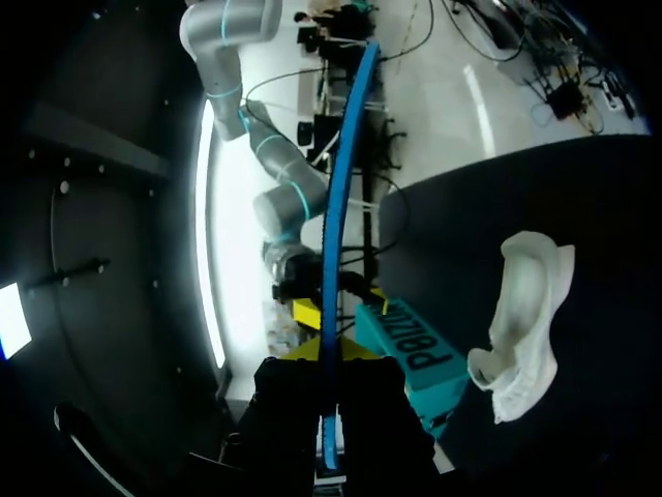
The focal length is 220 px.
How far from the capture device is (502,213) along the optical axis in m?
0.287

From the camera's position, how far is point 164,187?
2376mm

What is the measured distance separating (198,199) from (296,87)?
7.597ft

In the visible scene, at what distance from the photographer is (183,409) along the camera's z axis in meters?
2.341

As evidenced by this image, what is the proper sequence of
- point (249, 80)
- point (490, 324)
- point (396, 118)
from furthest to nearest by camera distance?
point (249, 80) > point (396, 118) > point (490, 324)

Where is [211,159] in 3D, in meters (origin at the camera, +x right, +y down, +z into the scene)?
(-1.850, -1.445, 2.735)

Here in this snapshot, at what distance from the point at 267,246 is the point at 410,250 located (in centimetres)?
42.3

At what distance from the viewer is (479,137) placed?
1.013 m

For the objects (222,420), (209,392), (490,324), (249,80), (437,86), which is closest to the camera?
(490,324)

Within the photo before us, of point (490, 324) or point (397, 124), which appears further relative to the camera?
point (397, 124)

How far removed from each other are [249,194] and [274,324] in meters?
1.975

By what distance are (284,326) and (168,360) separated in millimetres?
2083

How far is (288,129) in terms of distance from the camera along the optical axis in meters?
2.824

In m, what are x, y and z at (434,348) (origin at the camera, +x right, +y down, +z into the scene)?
(0.230, 0.211, 0.423)

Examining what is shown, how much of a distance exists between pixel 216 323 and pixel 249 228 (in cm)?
154.4

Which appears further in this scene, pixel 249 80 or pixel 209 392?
pixel 209 392

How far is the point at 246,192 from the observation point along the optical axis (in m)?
2.869

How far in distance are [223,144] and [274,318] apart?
2786mm

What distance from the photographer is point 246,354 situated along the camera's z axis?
321.1 centimetres

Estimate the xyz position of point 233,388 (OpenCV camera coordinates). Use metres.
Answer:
(-1.721, 2.314, 2.972)

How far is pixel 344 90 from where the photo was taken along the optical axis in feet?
8.773

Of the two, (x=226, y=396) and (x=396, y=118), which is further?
(x=226, y=396)

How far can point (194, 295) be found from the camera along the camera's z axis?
8.664 ft
